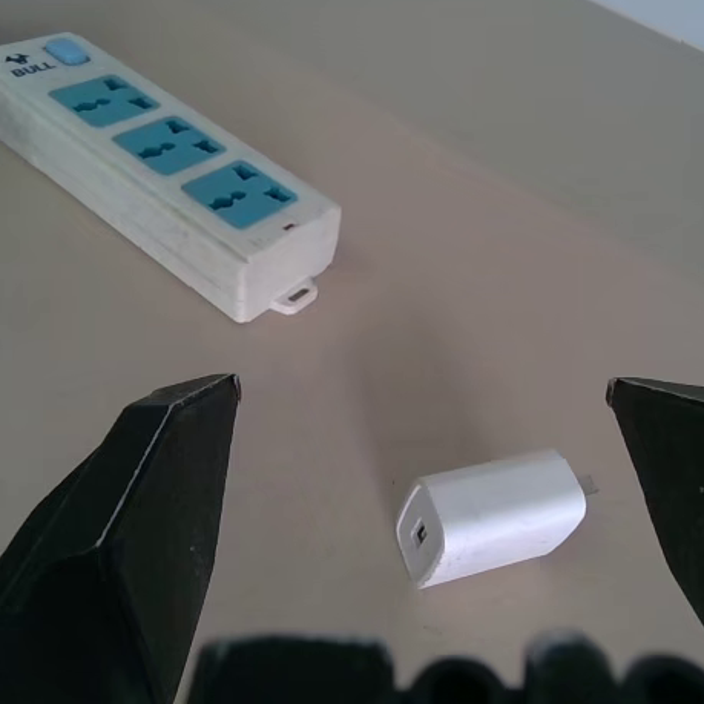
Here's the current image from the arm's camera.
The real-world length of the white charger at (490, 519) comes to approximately 60 millimeters.
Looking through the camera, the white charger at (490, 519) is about 174 millimeters away.
